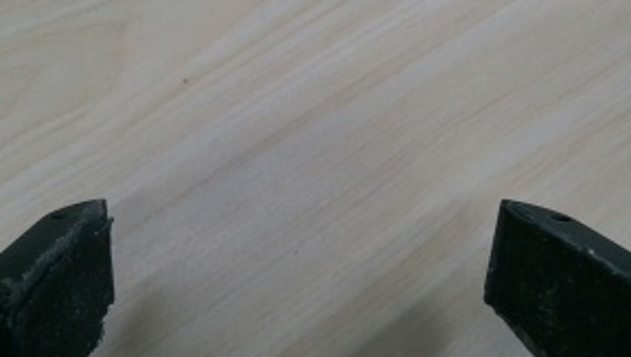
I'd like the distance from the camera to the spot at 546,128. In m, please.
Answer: Approximately 0.151 m.
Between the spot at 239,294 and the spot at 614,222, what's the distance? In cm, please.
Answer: I'd say 10.3 cm.
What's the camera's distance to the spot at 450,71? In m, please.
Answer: Approximately 0.157 m.
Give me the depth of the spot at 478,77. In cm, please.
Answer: It's 15.7 cm away.
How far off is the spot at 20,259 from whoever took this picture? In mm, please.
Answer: The spot at 20,259 sits about 62 mm away.
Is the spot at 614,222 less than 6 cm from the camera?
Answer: No.
